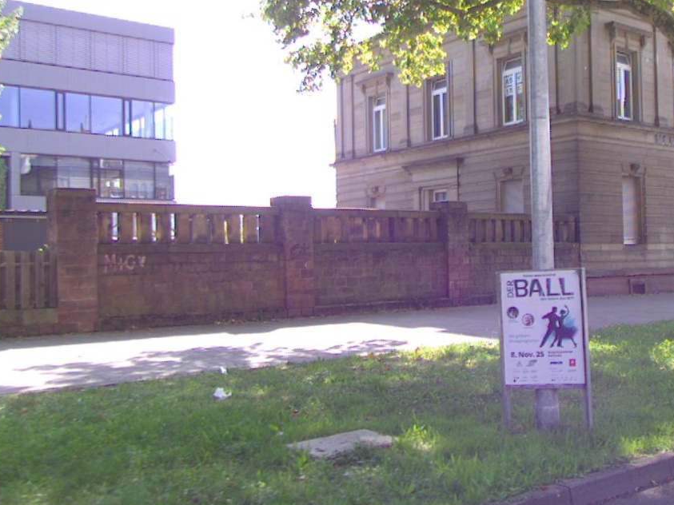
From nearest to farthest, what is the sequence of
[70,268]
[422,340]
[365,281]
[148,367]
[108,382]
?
[108,382], [148,367], [422,340], [70,268], [365,281]

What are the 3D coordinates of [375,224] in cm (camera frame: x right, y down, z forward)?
(94, -63, 1888)

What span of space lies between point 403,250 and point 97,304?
24.0 ft

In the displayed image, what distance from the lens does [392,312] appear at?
17388 mm

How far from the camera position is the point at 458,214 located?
1995 cm

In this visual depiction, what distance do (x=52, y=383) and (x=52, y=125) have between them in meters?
42.4

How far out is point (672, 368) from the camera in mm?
8650

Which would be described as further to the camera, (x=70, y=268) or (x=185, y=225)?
(x=185, y=225)

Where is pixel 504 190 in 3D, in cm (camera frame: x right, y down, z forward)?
(553, -198, 2576)

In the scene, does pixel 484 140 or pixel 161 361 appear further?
pixel 484 140

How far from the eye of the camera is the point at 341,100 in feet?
109

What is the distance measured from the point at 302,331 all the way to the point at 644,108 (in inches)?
640

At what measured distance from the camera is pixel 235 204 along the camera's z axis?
16788mm

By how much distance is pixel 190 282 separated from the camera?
1610 centimetres

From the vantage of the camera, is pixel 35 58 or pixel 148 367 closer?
pixel 148 367

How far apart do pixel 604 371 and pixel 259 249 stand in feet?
31.5

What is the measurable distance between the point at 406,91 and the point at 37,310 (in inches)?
728

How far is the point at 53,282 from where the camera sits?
14608mm

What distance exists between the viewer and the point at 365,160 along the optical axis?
104 feet

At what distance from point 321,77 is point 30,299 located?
7.74 m

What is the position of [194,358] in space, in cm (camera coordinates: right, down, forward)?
(-187, 136, 1078)

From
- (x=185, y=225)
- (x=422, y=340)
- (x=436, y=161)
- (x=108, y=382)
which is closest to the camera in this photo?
(x=108, y=382)

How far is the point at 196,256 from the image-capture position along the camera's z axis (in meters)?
16.2
